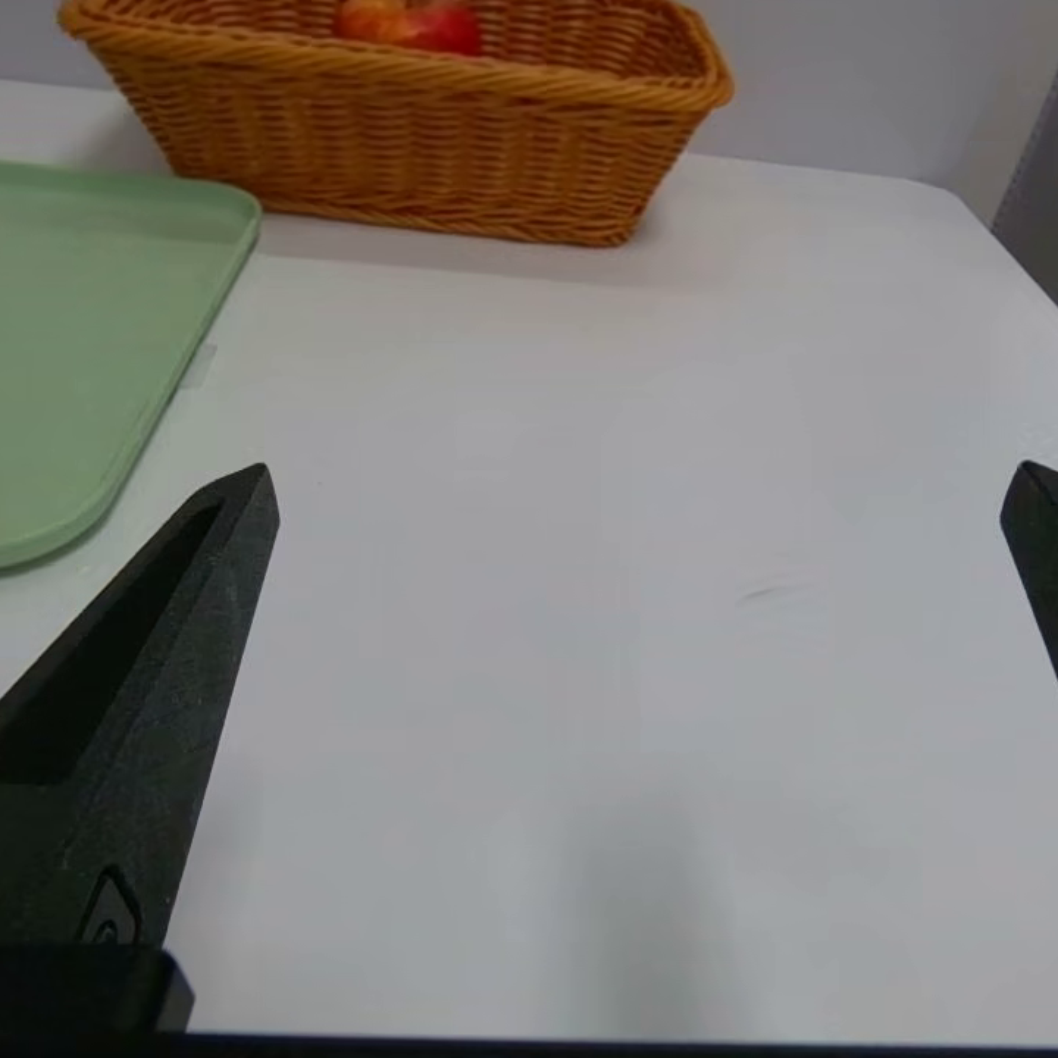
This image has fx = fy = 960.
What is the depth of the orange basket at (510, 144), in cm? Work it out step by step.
Actual size ≈ 25.0 cm
Opposite edges: (144, 122), (700, 122)
Size in pixels = 700 - 144 = 556 px
Depth = focal length * actual size / size in pixels = 960 * 25.0 / 556 = 43.2 cm
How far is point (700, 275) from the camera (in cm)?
47.1
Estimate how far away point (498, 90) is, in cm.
39.7
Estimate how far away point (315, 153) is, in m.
0.44
